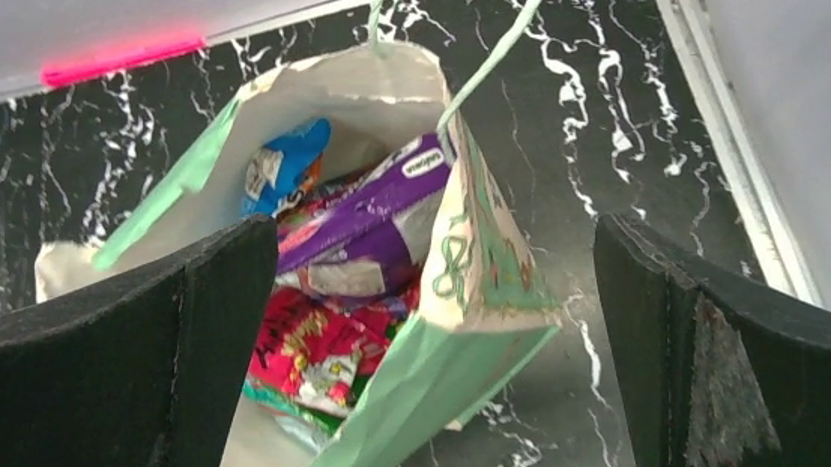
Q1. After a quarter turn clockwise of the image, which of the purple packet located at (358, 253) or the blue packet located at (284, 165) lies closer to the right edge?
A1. The blue packet

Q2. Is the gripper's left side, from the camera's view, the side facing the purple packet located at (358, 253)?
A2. Yes

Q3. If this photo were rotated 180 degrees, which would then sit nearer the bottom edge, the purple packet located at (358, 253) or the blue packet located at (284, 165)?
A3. The blue packet

